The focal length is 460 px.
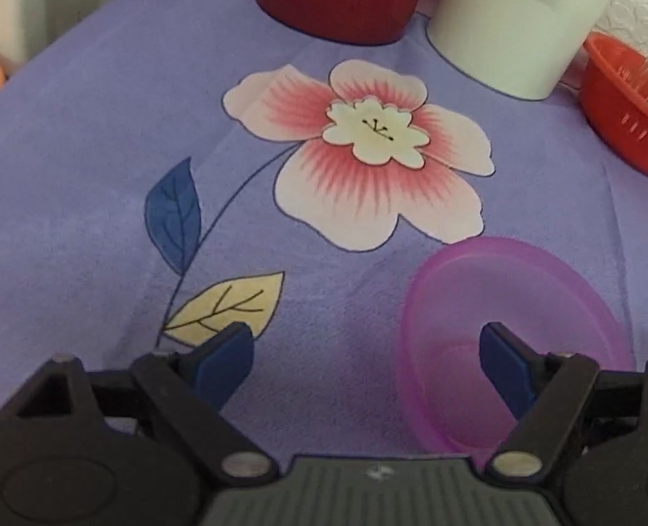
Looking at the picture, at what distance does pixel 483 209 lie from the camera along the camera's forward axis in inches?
9.68

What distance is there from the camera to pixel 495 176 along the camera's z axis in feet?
0.872

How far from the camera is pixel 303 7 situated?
0.306m

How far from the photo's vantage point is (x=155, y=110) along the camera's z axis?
0.224 meters

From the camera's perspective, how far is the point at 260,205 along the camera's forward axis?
0.208m

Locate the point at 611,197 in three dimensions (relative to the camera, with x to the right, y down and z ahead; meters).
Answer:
(0.213, -0.045, 0.293)

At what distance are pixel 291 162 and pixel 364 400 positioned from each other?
121mm

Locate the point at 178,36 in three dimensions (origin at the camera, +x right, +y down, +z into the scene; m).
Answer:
(-0.101, -0.145, 0.267)

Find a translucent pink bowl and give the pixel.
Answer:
(513,321)

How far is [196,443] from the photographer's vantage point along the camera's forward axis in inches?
2.71

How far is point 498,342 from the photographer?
12.6 centimetres

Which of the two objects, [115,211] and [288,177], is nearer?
[115,211]

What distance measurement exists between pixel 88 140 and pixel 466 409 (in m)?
0.211

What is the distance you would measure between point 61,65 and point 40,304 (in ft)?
0.512

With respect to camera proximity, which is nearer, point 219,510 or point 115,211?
point 219,510

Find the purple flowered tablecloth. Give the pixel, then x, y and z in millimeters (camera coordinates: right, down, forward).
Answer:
[60,191], at (-120, -29, 182)

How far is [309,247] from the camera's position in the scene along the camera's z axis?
201 millimetres

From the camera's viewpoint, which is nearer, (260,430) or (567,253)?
(260,430)

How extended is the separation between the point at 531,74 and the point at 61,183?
338mm
